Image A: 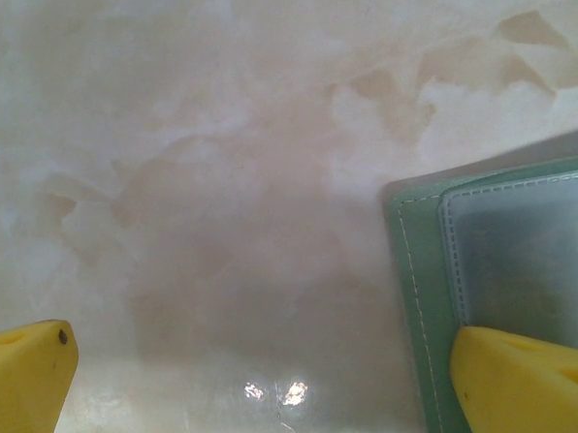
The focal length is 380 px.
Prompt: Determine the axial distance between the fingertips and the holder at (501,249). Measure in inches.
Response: 0.3

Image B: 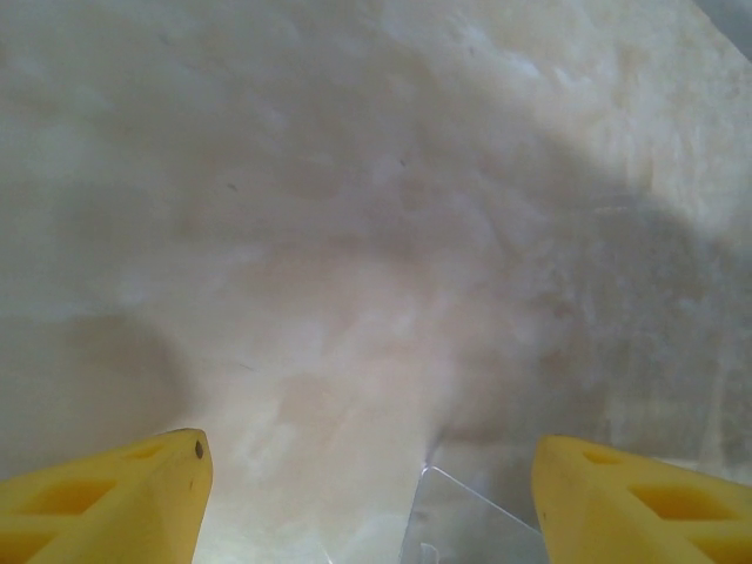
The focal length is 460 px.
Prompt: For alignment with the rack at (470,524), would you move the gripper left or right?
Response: right

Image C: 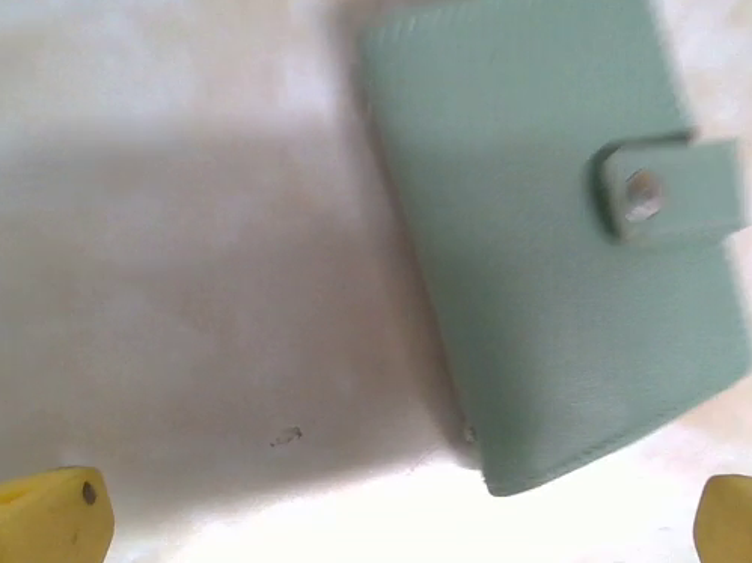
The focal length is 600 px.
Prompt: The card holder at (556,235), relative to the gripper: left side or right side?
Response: right

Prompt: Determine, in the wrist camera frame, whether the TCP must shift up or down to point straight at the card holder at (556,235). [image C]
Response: up

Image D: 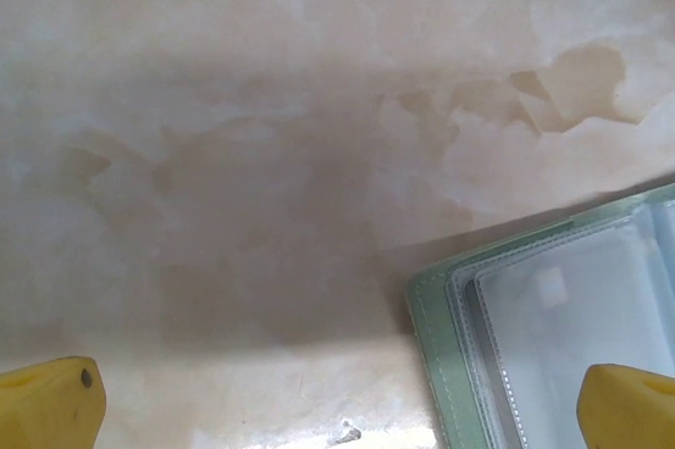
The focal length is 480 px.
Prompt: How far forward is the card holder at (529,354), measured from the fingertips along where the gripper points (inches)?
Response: 1.8

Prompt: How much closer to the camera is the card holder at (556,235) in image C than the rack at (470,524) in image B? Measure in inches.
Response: 1.1

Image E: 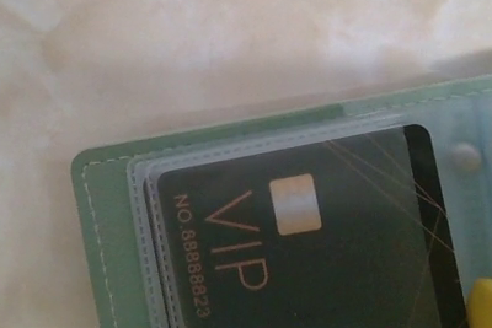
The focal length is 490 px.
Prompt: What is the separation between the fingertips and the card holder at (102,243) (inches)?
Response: 1.0

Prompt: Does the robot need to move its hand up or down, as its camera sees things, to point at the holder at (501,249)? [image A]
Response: up

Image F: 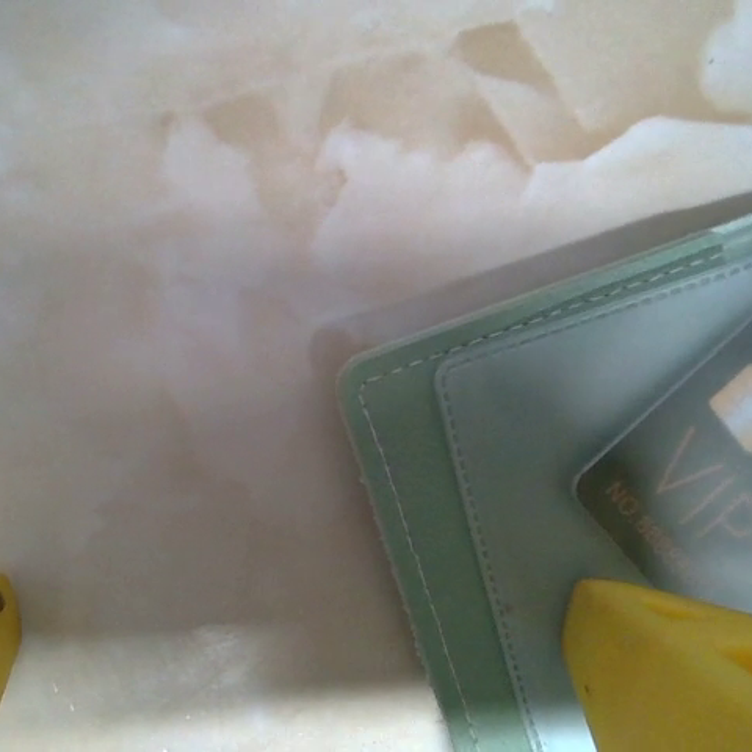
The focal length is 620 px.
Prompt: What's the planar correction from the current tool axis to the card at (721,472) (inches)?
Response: right by 2.5 / up by 0.8

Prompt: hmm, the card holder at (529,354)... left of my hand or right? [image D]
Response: right

